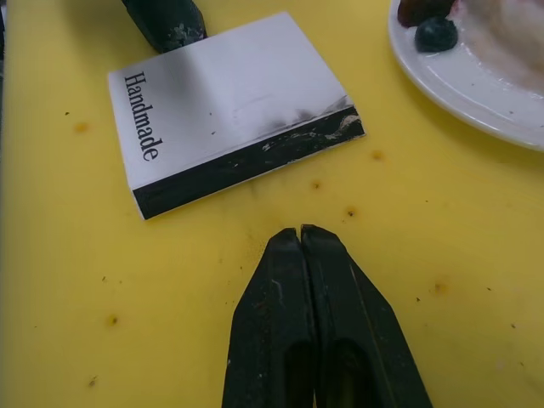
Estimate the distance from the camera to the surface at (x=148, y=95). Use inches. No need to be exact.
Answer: 5 inches
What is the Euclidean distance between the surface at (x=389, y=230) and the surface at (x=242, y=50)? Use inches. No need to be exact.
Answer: 4 inches
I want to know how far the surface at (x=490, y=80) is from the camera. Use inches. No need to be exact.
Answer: 4 inches
